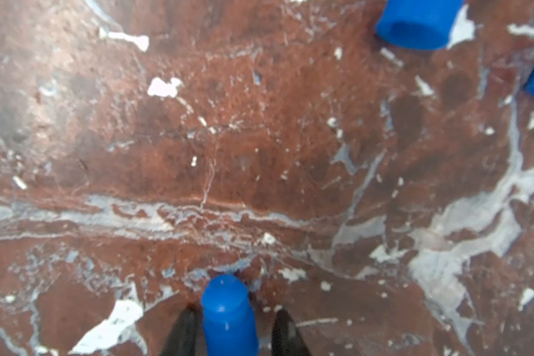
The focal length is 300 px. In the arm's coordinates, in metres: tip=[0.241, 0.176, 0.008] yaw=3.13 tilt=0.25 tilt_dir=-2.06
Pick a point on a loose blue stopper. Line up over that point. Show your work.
Loose blue stopper: at (228, 329)
Going straight down, the gripper lands at: (233, 322)
Offset right in the image: about -0.003 m
Offset up in the image: about 0.005 m, after correcting for the viewing angle (in raw pixels, the point is below the landing spot)
Image right, in the arm's axes = (cos(yaw), sin(yaw)) = (cos(3.13), sin(3.13)) = (-1.000, 0.012)
Image up, in the arm's axes = (-sin(yaw), cos(yaw)) = (-0.012, -1.000)
Move = offset right * image right + offset up * image up = -0.003 * (-1.000, 0.012) + 0.005 * (-0.012, -1.000) = (0.003, -0.005) m
Goal = tip + move = (0.241, 0.176) + (0.003, -0.005) = (0.244, 0.171) m
Distance to move = sqrt(0.003^2 + (-0.005)^2) = 0.006 m
Lined up before moving (within 0.02 m)? 0.006 < 0.02, so yes
